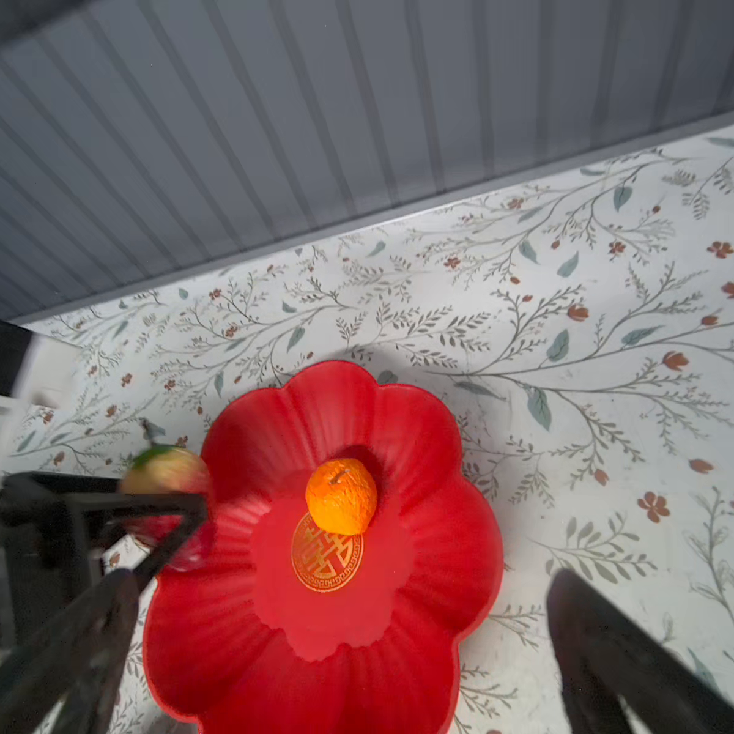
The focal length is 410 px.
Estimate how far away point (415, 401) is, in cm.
30.2
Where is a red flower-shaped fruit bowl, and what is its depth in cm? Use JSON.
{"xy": [309, 635], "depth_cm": 28.9}
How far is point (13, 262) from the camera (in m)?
0.633
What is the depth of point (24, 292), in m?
0.682
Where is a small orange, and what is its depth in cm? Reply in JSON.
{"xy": [342, 487], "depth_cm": 29.4}
